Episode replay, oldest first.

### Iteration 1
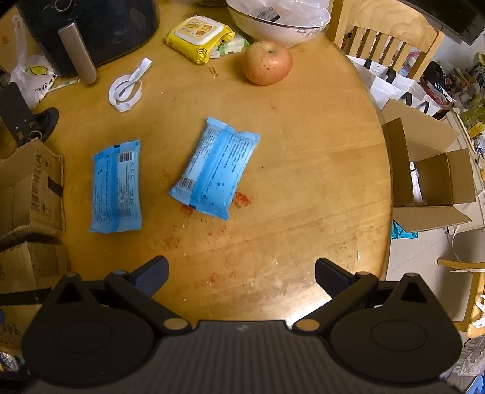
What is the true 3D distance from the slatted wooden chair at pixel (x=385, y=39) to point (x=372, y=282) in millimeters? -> 685 millimeters
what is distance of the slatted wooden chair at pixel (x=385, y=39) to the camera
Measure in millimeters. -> 398 millimeters

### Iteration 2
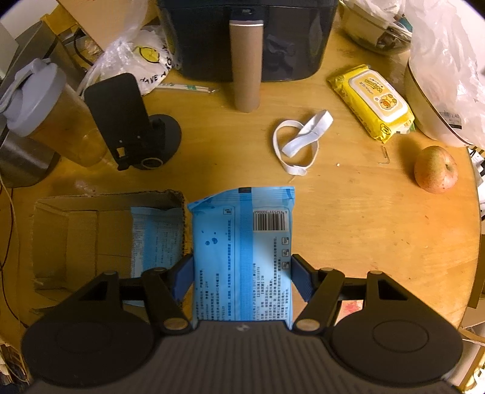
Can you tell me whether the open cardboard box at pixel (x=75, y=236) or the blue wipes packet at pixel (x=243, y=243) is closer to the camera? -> The blue wipes packet

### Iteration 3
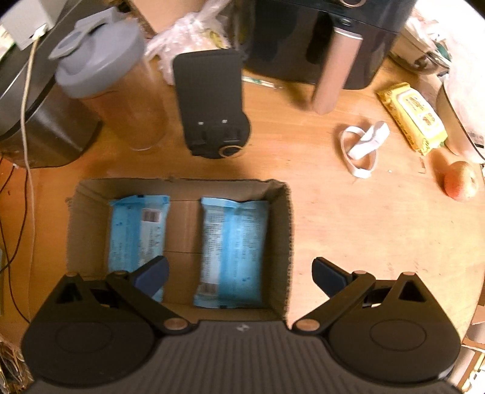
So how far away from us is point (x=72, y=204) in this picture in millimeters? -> 197 millimeters
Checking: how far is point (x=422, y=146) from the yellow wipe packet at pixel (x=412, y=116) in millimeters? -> 55 millimeters
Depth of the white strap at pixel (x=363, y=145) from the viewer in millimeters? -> 276 millimeters
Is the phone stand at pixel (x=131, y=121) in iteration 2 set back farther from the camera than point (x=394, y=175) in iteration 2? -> No
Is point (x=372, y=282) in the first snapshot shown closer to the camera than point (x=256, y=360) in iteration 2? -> No
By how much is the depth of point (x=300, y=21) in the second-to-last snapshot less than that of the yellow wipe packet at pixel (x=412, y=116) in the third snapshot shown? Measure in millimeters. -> 79 millimeters
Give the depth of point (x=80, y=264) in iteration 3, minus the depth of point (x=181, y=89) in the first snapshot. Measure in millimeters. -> -115 millimeters
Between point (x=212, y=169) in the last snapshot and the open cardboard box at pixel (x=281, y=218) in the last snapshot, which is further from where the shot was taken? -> Point (x=212, y=169) in the last snapshot
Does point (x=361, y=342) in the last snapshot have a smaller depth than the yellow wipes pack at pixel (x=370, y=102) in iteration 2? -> Yes
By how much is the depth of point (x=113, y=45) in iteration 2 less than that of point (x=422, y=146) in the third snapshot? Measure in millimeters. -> 53 millimeters
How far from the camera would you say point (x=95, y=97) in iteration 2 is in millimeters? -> 182 millimeters
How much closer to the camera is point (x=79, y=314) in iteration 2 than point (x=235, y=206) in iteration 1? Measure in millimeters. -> 234 millimeters
